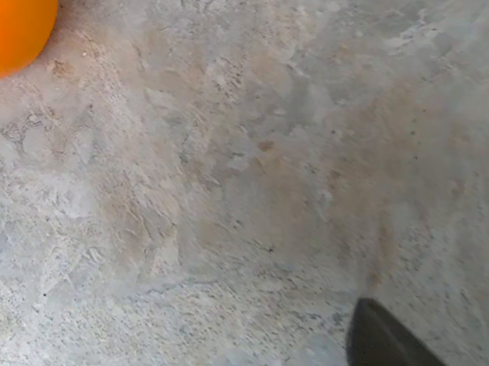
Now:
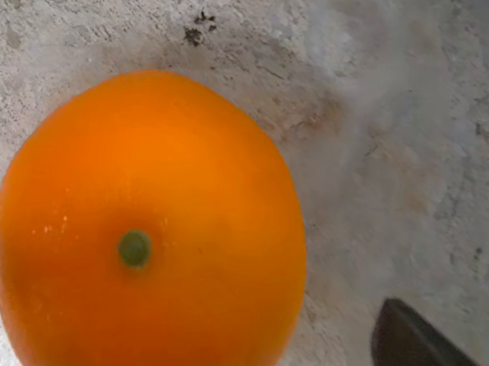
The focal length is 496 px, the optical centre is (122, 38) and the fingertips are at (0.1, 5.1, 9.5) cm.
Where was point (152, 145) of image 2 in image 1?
out of view
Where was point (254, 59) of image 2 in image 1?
out of view
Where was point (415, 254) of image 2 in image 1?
[159, 4]
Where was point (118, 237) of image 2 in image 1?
out of view
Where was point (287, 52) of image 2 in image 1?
out of view
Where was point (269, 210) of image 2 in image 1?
out of view
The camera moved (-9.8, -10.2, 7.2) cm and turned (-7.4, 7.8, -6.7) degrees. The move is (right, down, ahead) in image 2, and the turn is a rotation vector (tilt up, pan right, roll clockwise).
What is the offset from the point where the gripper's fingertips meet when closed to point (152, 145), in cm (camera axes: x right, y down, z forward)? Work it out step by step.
Match in image 1: out of view, so can't triangulate
Depth: about 10.4 cm
Right of the camera = (x - centre x) * depth / focal length = (152 - 122) * 10.4 / 496 = 0.6 cm
Down from the camera = (y - centre y) * depth / focal length = (145 - 38) * 10.4 / 496 = 2.2 cm
Offset = (right, down, depth) - fingertips = (0.6, 2.2, 10.4) - (0.1, 5.1, 9.5) = (0.5, -2.9, 0.9) cm
If I closed now, would that point be between the fingertips? no
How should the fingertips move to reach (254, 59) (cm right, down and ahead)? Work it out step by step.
Match in image 1: out of view, so can't triangulate
Depth: about 16.0 cm
Right of the camera = (x - centre x) * depth / focal length = (254 - 122) * 16.0 / 496 = 4.3 cm
Down from the camera = (y - centre y) * depth / focal length = (59 - 38) * 16.0 / 496 = 0.7 cm
Offset = (right, down, depth) - fingertips = (4.3, 0.7, 16.0) - (0.1, 5.1, 9.5) = (4.2, -4.4, 6.5) cm
If I closed now, would that point be between the fingertips? no
